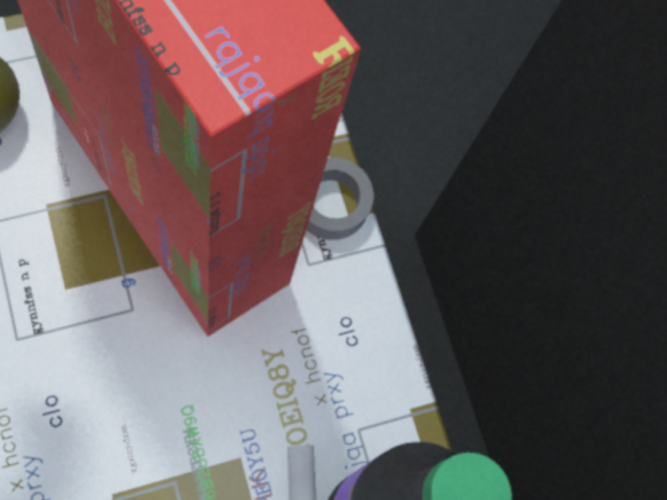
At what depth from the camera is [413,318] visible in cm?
155.9

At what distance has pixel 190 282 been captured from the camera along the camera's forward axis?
1.844 feet

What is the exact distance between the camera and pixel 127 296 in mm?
630

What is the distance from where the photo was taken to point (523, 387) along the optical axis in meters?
1.30

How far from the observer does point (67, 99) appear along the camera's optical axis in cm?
58.5

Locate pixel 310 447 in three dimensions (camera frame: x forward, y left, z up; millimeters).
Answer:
(605, 13, -114)

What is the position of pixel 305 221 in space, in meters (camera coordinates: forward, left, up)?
(0.522, 0.014, 0.014)

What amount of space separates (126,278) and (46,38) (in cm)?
16.6

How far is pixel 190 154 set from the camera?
37.9cm

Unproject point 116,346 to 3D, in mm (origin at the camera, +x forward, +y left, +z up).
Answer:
(620, 129, -58)

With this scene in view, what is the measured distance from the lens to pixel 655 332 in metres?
0.93

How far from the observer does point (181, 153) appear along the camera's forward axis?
39.2cm

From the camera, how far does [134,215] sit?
61.2cm
